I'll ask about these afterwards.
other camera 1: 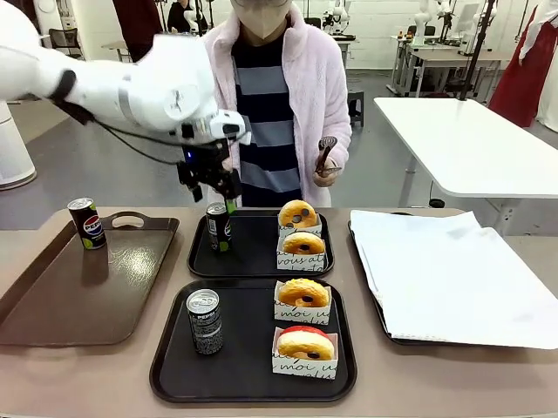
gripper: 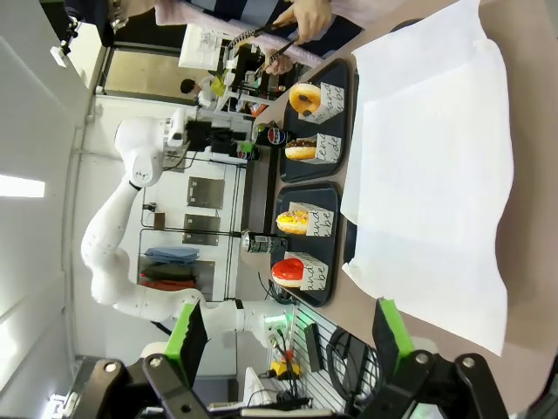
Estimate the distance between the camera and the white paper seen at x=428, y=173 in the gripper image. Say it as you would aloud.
thirty-eight centimetres
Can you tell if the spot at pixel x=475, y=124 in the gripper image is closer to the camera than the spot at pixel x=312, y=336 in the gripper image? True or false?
true
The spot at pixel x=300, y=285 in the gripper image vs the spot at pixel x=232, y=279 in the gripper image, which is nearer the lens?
the spot at pixel x=300, y=285 in the gripper image
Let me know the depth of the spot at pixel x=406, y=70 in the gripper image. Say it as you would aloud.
forty-two centimetres
